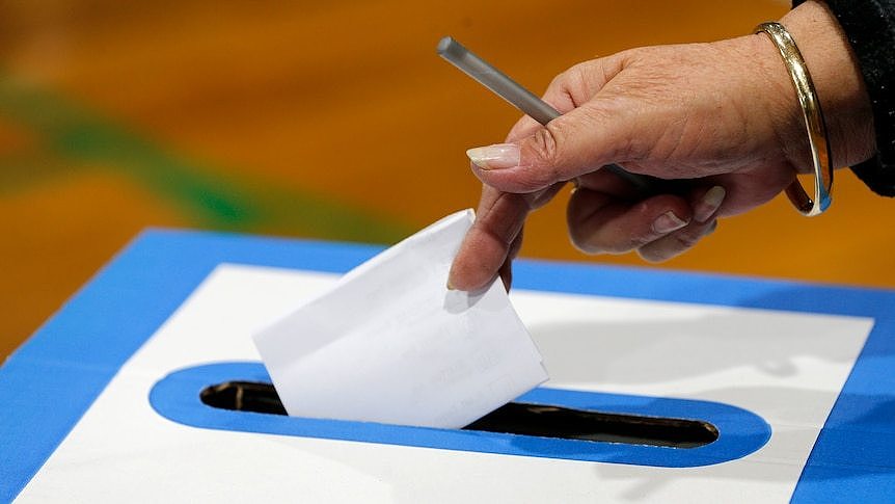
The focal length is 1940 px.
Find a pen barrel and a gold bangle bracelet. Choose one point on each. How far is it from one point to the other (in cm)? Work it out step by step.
Pen barrel: at (534, 107), depth ~ 66.2 cm
Gold bangle bracelet: at (811, 125), depth ~ 65.9 cm
Offset across the image ~ 9.4 cm
Depth offset = 66.2 - 65.9 = 0.3 cm
Total distance = sqrt(offset across the image**2 + depth offset**2) = sqrt(9.4**2 + 0.3**2) = 9.4 cm
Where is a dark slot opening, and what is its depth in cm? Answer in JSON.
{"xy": [511, 419], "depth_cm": 73.9}
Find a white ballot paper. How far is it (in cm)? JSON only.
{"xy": [402, 341], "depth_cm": 67.5}
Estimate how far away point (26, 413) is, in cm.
70.8
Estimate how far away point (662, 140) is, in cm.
65.4
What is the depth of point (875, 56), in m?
0.650
